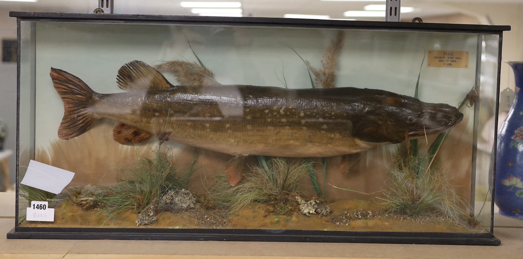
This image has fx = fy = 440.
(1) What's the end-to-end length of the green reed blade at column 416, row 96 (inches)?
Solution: 9.0 inches
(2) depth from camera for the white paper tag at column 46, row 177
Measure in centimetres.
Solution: 89.8 centimetres
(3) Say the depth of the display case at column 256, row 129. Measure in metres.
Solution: 0.900 metres
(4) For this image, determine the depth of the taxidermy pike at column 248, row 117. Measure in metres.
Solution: 0.896 metres
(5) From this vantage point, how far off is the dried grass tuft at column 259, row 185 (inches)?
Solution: 36.3 inches
